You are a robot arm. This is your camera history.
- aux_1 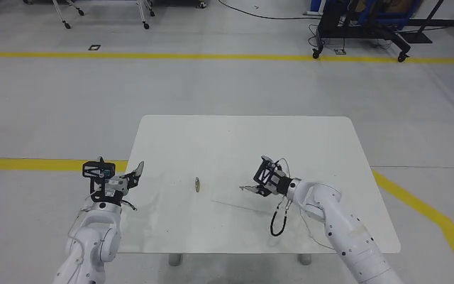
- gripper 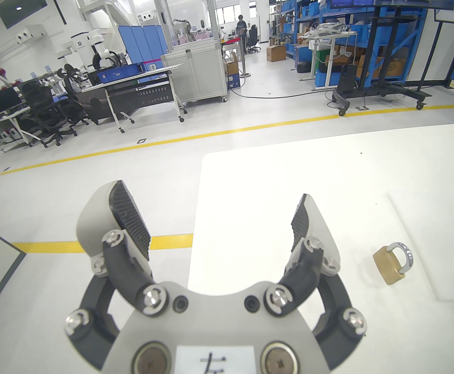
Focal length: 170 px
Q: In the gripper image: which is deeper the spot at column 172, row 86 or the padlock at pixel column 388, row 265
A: the spot at column 172, row 86
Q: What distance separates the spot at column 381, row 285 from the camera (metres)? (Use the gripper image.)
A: approximately 0.22m
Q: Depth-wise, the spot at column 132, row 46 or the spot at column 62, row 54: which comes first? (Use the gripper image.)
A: the spot at column 62, row 54
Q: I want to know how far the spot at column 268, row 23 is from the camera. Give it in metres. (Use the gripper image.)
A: approximately 4.86m
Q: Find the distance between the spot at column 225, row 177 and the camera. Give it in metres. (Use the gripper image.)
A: approximately 0.43m
